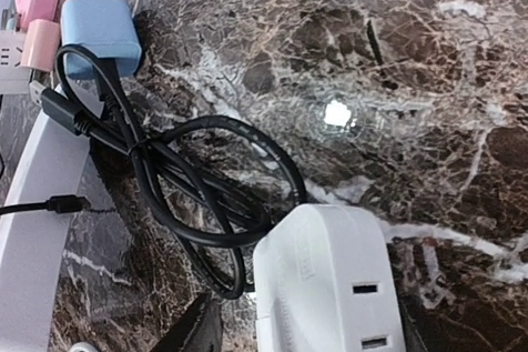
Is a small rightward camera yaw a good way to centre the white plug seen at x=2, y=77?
No

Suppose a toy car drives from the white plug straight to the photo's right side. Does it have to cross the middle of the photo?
Yes

